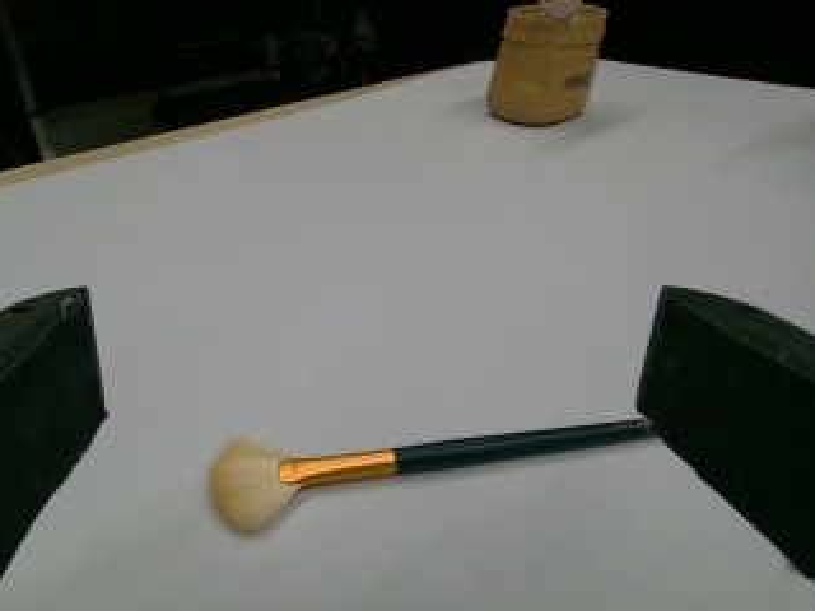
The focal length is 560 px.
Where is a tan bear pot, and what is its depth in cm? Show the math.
Position in the image: (546, 59)
Edge pixels: (500, 51), (591, 73)
Size in pixels = sqrt((591 - 500)^2 + (73 - 51)^2) = 94 px
Physical size: about 7.2 cm
Depth = focal length * physical size / size in pixels = 560 * 7.2 / 94 = 42.9 cm
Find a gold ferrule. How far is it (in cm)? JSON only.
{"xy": [329, 469], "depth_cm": 16.7}
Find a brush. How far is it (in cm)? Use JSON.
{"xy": [258, 477], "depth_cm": 16.7}
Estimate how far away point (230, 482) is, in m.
0.167
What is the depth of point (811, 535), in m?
0.066
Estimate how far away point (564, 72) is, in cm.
41.6
